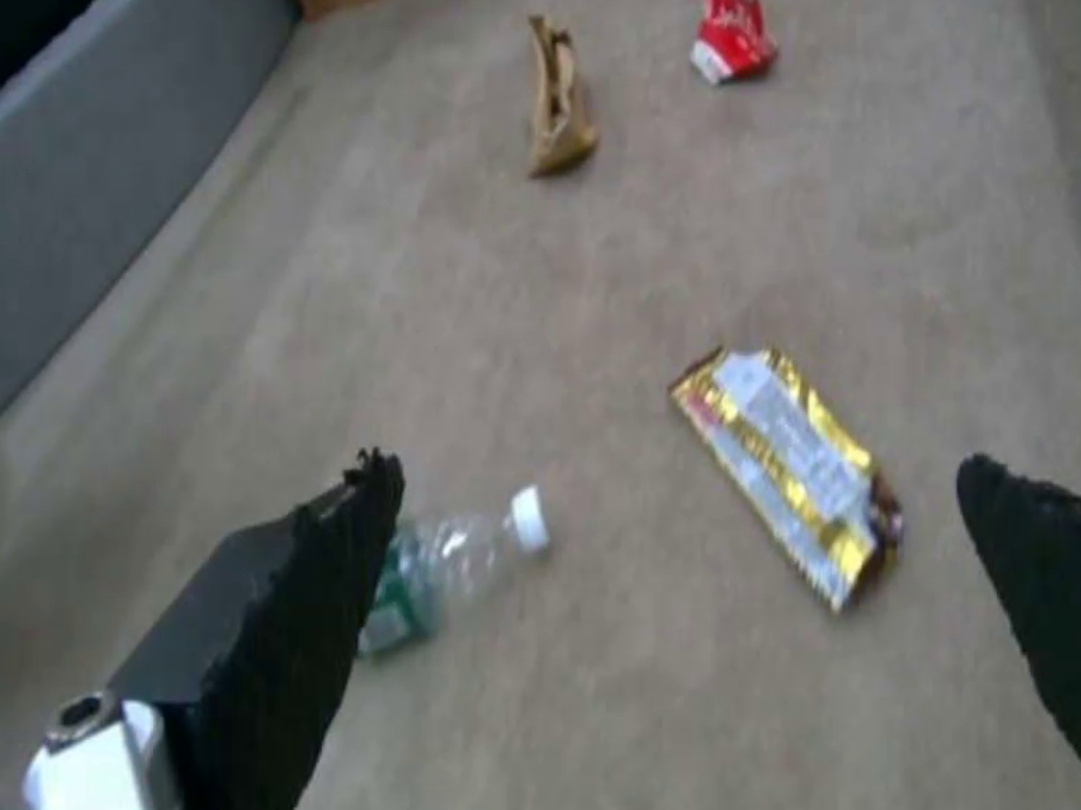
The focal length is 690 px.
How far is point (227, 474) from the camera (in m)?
0.624
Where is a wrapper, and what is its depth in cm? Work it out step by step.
Pixel: (793, 474)
Endpoints: (713, 354), (877, 568)
Size in pixels = sqrt((877 - 713)^2 + (568 - 354)^2) = 270 px
Real size: about 17.8 cm
Depth = focal length * real size / size in pixels = 690 * 17.8 / 270 = 45.5 cm
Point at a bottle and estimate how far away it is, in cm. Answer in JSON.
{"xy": [450, 564], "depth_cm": 44.9}
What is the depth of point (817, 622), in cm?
39.6
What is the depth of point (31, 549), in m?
0.652
